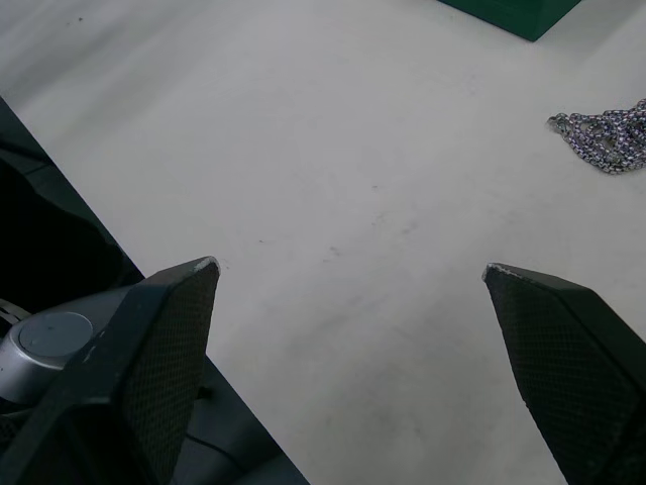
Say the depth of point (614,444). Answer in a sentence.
It's 6.1 centimetres away.
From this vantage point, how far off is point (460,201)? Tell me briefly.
16.3 centimetres.
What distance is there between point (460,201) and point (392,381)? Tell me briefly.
Approximately 7.7 centimetres.
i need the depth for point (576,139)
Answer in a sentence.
I'd estimate 16.0 centimetres.
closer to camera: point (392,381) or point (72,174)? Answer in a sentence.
Pretty sure it's point (392,381).
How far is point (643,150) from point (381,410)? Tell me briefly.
Around 13.9 centimetres.
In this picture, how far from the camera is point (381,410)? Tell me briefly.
Close to 13.5 centimetres.
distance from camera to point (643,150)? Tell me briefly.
14.9 centimetres from the camera.
